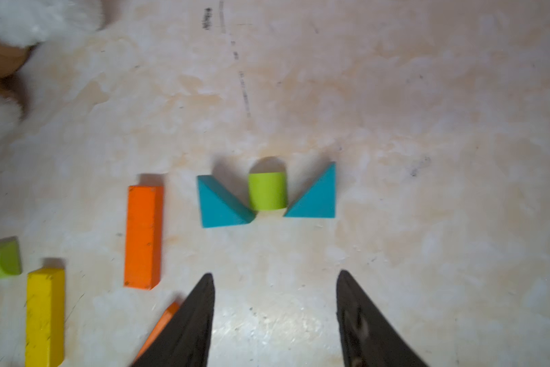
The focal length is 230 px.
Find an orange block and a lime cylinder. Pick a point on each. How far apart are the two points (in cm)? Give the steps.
Orange block: pixel (145, 197), depth ≈ 21.8 cm
Lime cylinder: pixel (267, 184), depth ≈ 19.5 cm
Difference in the image plane ≈ 11.8 cm
Depth difference = 21.8 − 19.5 = 2.3 cm
Distance = √(difference in the image plane² + depth difference²) = √(11.8² + 2.3²) = 12.0 cm
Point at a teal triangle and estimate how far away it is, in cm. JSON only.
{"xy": [315, 206], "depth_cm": 18.3}
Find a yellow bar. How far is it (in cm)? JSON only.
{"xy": [45, 284], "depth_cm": 23.1}
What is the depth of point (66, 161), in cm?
24.8
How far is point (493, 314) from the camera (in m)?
0.183
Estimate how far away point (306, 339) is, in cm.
20.1
